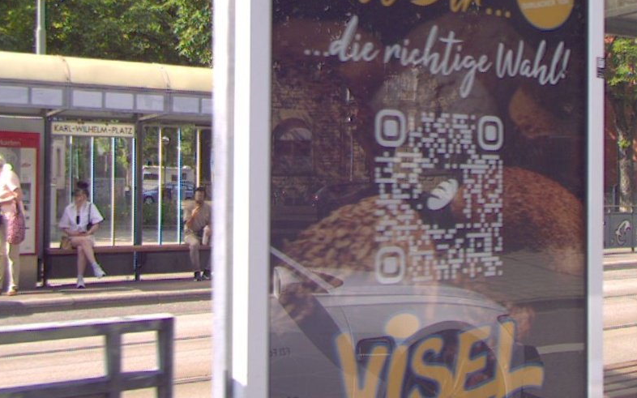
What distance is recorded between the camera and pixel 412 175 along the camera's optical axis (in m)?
2.34

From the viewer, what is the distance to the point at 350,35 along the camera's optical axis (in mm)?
2211

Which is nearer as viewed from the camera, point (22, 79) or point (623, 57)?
point (623, 57)

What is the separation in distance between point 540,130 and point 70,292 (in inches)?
305

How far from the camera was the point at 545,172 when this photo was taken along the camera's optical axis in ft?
8.45

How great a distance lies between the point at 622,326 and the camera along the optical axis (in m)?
7.86

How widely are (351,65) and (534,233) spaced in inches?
32.4

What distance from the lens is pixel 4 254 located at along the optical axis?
9.81m

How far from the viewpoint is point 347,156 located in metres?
2.23

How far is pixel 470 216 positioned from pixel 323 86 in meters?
0.65

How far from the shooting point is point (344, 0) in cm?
217

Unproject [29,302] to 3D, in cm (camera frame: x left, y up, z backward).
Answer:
(322, -111, -902)

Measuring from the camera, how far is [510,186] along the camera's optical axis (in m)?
2.52

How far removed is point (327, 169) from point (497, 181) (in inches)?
24.2

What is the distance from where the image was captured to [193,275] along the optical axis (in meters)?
10.5

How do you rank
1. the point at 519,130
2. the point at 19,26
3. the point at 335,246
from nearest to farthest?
the point at 335,246, the point at 519,130, the point at 19,26

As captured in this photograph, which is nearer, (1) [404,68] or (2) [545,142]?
(1) [404,68]

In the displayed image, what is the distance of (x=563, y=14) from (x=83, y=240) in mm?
9133

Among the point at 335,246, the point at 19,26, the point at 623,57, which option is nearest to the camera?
the point at 335,246

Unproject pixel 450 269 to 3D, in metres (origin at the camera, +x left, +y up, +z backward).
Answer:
(-0.40, -0.20, -2.42)

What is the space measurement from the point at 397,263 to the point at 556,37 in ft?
2.99

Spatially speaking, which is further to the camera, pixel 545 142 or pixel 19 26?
pixel 19 26

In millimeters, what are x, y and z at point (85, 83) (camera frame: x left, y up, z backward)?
(2920, 1394, -10038)
